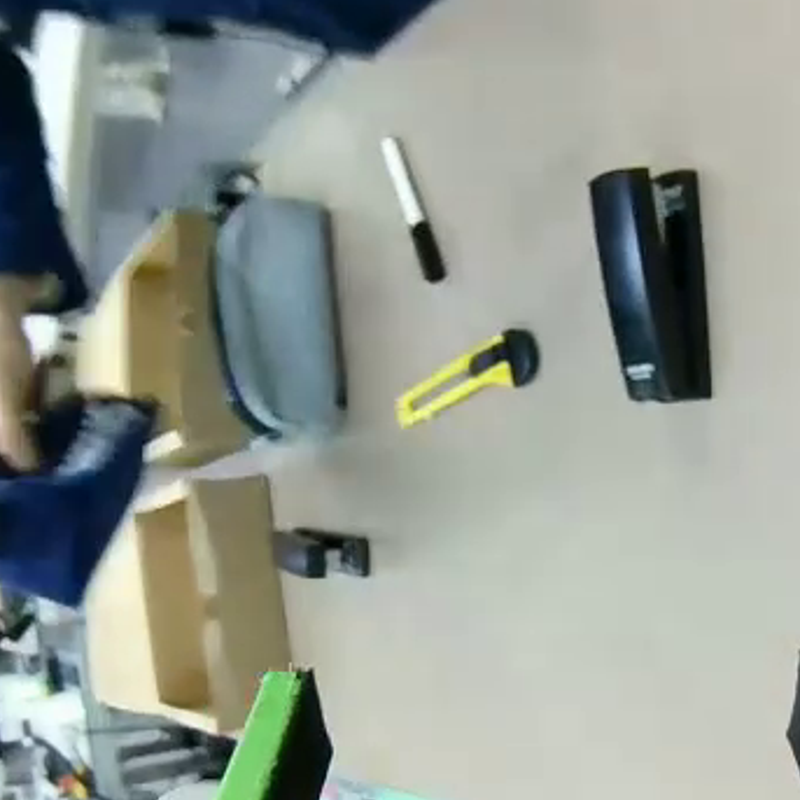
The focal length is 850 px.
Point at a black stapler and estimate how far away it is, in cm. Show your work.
Position in the image: (649, 220)
Edges: (642, 170), (660, 400)
Apparent size = √((660 − 642)² + (400 − 170)²) = 231 px
Physical size ≈ 11.3 cm
Depth = focal length × physical size ÷ apparent size = 850 × 11.3 ÷ 231 = 41.6 cm
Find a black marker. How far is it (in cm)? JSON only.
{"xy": [425, 243], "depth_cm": 58.7}
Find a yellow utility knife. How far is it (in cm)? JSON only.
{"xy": [502, 360], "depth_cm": 53.0}
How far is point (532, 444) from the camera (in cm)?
52.3
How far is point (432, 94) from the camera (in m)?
0.591
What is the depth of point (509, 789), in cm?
55.4
